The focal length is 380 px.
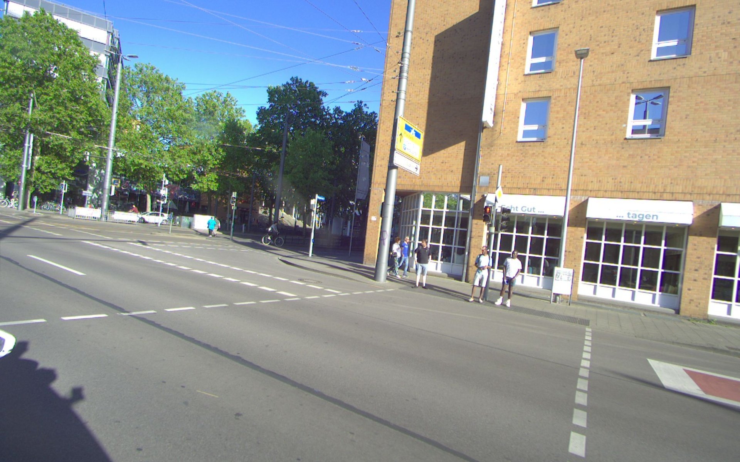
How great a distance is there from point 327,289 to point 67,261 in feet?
22.3

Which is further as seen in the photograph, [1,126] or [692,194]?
[1,126]

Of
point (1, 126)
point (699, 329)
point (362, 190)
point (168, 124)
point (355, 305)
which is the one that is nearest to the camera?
point (355, 305)

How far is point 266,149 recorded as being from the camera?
174 ft

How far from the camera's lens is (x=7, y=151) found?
128 ft

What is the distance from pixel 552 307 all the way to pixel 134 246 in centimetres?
1631

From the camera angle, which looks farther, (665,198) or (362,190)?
(362,190)

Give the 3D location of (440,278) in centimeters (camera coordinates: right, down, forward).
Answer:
(309, 163, 1712)

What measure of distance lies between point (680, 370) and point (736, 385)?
709mm

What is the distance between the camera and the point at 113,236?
18.8 metres

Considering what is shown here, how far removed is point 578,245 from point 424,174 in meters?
7.33

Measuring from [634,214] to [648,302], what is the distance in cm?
312

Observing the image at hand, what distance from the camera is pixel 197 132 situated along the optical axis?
54882 mm

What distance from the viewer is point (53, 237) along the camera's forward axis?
15.3 meters

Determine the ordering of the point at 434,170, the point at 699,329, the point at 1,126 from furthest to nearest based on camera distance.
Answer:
1. the point at 1,126
2. the point at 434,170
3. the point at 699,329

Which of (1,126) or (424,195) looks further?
(1,126)

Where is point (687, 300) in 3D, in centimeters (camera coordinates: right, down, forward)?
(1082, 196, 1305)

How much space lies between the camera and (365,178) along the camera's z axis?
2695 cm

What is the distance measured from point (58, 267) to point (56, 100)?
41380 mm

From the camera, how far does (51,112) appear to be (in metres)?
40.1

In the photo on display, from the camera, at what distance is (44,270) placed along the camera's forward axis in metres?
8.19

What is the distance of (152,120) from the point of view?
163ft

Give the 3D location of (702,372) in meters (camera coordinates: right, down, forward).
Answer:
(5.94, 2.26, 6.83)
